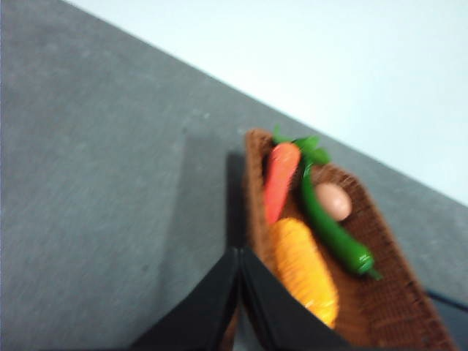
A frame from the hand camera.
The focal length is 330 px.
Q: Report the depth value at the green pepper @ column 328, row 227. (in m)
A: roughly 0.40 meters
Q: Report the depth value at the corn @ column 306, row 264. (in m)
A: roughly 0.26 meters
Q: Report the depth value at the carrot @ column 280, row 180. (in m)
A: roughly 0.39 meters
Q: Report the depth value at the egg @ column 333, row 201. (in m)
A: roughly 0.44 meters
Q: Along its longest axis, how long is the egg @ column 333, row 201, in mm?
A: roughly 56 millimeters
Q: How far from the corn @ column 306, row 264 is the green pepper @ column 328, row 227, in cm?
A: roughly 15 centimeters
